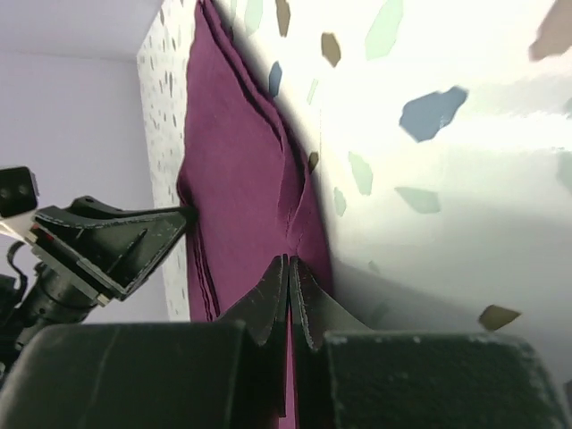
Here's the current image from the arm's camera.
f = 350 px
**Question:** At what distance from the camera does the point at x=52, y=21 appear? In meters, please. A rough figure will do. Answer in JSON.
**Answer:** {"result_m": 0.41}

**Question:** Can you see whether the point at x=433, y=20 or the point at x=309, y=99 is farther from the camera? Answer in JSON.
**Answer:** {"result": "point at x=309, y=99"}

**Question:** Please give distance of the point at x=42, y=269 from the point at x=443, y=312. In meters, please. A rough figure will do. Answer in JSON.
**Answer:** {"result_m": 0.35}

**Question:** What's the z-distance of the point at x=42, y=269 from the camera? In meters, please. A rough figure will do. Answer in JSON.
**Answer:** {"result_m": 0.31}

